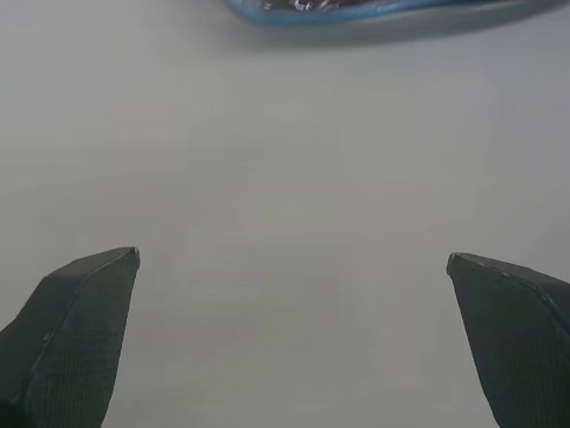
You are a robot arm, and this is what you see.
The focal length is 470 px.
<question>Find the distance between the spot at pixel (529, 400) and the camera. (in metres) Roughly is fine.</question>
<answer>0.07 metres</answer>
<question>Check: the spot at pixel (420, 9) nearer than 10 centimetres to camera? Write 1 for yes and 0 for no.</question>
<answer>0</answer>
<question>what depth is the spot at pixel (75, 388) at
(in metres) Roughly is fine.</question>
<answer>0.07 metres</answer>
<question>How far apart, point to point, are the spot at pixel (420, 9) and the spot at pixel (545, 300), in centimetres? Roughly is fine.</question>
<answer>21 centimetres</answer>
